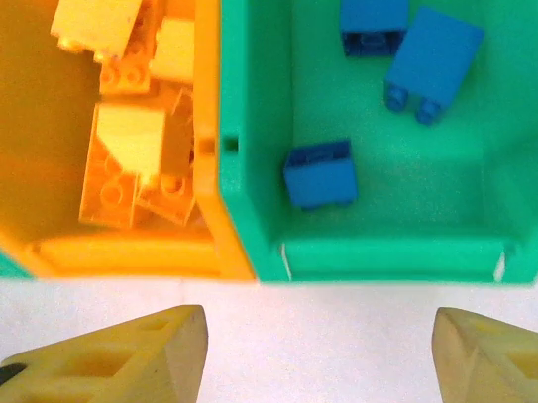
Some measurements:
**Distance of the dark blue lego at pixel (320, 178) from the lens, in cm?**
17.4 cm

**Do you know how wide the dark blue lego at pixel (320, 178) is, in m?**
0.031 m

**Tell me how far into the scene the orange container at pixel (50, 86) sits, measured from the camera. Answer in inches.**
7.9 in

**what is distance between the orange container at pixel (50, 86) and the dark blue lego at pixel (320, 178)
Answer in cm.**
15.0 cm

